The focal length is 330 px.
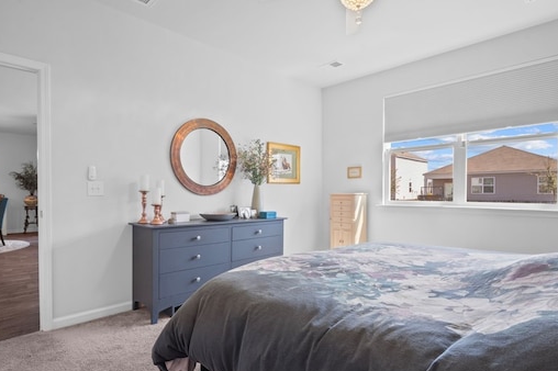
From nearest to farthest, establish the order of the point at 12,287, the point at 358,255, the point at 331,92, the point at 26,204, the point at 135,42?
1. the point at 358,255
2. the point at 135,42
3. the point at 12,287
4. the point at 331,92
5. the point at 26,204

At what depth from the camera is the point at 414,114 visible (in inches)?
167

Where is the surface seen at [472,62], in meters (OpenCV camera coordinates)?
(2.12, -1.35, 3.77)

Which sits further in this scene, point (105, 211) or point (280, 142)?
point (280, 142)

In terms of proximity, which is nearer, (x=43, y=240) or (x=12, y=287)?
(x=43, y=240)

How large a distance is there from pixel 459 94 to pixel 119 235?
3944 mm

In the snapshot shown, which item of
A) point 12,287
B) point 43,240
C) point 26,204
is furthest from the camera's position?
point 26,204

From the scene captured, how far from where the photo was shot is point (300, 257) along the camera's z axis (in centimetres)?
186

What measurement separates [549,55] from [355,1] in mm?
2441

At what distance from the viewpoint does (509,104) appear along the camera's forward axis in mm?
3543

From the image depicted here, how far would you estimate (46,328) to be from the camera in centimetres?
252

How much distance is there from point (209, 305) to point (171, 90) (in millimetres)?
2643

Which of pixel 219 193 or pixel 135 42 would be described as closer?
pixel 135 42

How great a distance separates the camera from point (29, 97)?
5628 mm

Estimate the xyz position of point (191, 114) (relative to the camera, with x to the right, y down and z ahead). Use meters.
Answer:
(-0.95, -0.76, 3.57)

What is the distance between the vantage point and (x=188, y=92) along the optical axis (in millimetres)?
3544

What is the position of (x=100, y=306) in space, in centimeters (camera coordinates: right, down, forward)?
(-159, 108, 283)

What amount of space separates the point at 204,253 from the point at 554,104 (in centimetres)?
362

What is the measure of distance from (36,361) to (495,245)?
4.16 meters

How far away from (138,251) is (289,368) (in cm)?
237

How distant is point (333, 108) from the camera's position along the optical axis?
505cm

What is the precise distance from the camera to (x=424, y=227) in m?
4.06

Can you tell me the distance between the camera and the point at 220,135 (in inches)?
151
